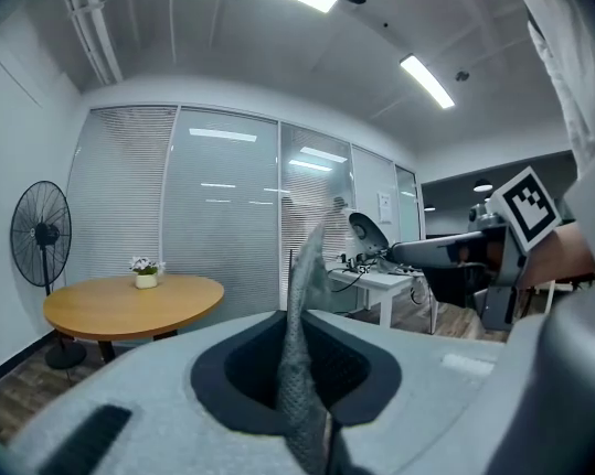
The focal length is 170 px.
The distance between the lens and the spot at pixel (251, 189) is 154.2 cm.
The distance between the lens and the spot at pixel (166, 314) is 50.2 cm.
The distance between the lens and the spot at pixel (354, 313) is 212.6 cm.
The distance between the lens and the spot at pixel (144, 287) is 72.4 cm.
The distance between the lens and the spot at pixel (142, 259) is 76.7 cm.
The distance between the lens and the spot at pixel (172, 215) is 121.4 cm.
